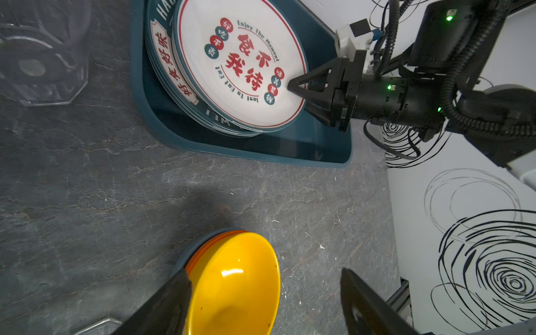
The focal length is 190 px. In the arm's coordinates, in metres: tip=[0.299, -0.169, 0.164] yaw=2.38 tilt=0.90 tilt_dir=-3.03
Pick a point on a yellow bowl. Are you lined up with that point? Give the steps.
Yellow bowl: at (234, 287)
Where the gripper would land if it went straight down: (176, 239)
Error right in the picture ≈ 0.059 m
Error up in the picture ≈ -0.053 m
Picture right, in the arm's axes = (cos(yaw), sin(yaw)) = (cos(2.38), sin(2.38)) = (-0.724, 0.690)
Picture up, in the arm's axes = (-sin(yaw), cos(yaw)) = (-0.690, -0.724)
Move = error right * picture right + error up * picture up = 0.059 * (-0.724, 0.690) + (-0.053) * (-0.690, -0.724) = (-0.006, 0.079) m
New position = tip + move = (0.299, -0.169) + (-0.006, 0.079) = (0.293, -0.090) m
Length of the move = sqrt((-0.006)^2 + 0.079^2) = 0.079 m
Lined up (within 0.02 m)? 0.079 >= 0.02, so no
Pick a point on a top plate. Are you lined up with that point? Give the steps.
Top plate: at (241, 66)
Where the gripper would land if it went straight down: (176, 239)
Error right in the picture ≈ 0.053 m
Error up in the picture ≈ 0.205 m
Picture right, in the arm's axes = (cos(yaw), sin(yaw)) = (cos(2.38), sin(2.38)) = (-0.724, 0.690)
Picture up, in the arm's axes = (-sin(yaw), cos(yaw)) = (-0.690, -0.724)
Move = error right * picture right + error up * picture up = 0.053 * (-0.724, 0.690) + 0.205 * (-0.690, -0.724) = (-0.180, -0.112) m
New position = tip + move = (0.299, -0.169) + (-0.180, -0.112) = (0.119, -0.281) m
Length of the move = sqrt((-0.180)^2 + (-0.112)^2) = 0.212 m
Lined up (within 0.02 m)? 0.212 >= 0.02, so no
